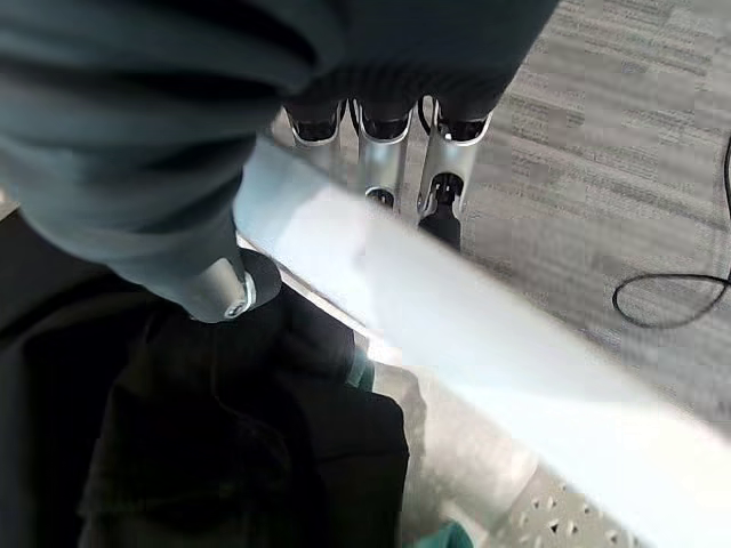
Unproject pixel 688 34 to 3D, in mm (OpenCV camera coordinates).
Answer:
(467, -352, 486)

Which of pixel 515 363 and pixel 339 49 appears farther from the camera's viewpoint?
pixel 515 363

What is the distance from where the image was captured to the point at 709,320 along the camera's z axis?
48.8 cm

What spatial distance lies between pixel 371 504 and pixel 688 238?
589mm

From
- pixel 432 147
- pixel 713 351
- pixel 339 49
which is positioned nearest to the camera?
pixel 339 49

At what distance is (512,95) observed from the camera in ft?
1.78

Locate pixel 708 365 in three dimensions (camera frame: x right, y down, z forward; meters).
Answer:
(0.492, 0.104, 0.491)

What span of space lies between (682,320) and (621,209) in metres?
0.17

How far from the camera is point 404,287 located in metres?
0.09

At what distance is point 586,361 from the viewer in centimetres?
9.0

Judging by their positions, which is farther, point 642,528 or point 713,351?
point 713,351

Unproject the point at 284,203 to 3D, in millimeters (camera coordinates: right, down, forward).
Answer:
(-17, -23, 94)

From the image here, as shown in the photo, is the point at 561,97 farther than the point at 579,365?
Yes

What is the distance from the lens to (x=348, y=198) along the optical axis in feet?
0.31

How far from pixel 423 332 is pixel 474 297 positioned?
0.61 inches

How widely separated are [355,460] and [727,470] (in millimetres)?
120

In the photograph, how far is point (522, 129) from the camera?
1.772ft

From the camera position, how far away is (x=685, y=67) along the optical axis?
48.7cm

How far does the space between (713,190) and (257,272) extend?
0.66 m

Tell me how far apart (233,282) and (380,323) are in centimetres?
3.8

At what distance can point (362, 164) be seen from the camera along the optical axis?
4.91 inches

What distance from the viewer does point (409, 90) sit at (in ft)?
0.27

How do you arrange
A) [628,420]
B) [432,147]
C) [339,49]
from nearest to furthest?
[339,49]
[628,420]
[432,147]
